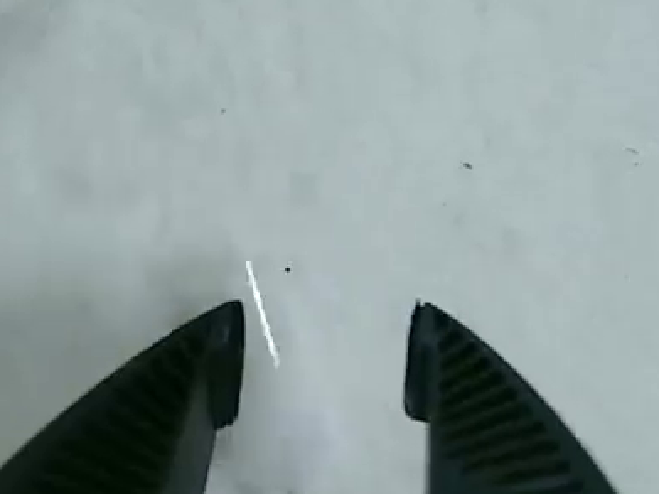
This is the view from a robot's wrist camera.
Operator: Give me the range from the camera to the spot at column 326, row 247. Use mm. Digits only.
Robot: 193
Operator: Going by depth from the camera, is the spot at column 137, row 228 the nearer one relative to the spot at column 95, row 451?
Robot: No
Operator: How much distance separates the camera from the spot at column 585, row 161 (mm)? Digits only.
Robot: 216
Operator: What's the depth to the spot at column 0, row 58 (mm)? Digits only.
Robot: 180
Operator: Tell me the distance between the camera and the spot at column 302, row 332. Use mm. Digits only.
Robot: 187
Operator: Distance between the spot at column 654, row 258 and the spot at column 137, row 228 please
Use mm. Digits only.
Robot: 140
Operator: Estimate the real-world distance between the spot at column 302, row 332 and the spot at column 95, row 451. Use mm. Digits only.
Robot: 93
